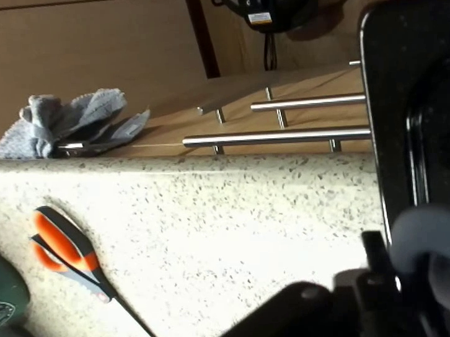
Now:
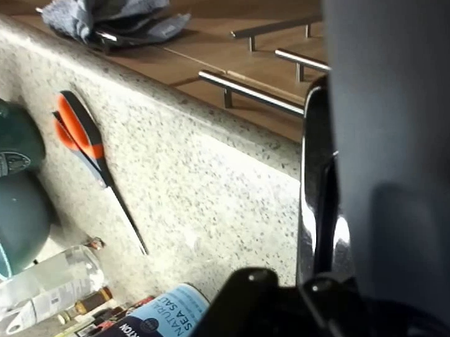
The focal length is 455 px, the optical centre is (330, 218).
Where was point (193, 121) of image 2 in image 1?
[198, 175]
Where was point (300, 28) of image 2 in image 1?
[261, 92]
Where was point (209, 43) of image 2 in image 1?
[176, 130]
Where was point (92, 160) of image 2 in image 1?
[86, 274]
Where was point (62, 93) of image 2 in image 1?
[39, 210]
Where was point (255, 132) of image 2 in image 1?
[273, 157]
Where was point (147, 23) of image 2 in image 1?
[108, 128]
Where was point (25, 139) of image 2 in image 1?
[4, 285]
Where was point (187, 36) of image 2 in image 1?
[151, 132]
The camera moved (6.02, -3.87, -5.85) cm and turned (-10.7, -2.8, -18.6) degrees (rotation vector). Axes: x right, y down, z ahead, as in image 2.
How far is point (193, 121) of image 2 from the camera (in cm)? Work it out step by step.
In image 1: (198, 175)
Lens distortion: small
Corrected for the turn = (198, 175) rotated by (10.7, 2.8, 18.6) degrees = (251, 51)
Shift in y = 51 - 121 = -70 px
Pixels from centre = 51 - 218 = -167 px
Depth = (focal length · move down - pixels from centre · move ahead) / shift = (455 · (-3.87) - (-167) · (-5.85)) / (-70) = (-1760.85 - 976.95) / (-70) = -2737.8 / (-70) = 39.1 cm
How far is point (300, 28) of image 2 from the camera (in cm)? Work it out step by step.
In image 1: (261, 92)
Lens distortion: small
Corrected for the turn = (261, 92) rotated by (10.7, 2.8, 18.6) degrees = (340, -17)
Shift in y = -17 - 28 = -45 px
Pixels from centre = -17 - 218 = -235 px
Depth = (focal length · move down - pixels from centre · move ahead) / shift = (455 · (-3.87) - (-235) · (-5.85)) / (-45) = (-1760.85 - 1374.75) / (-45) = -3135.6 / (-45) = 69.7 cm
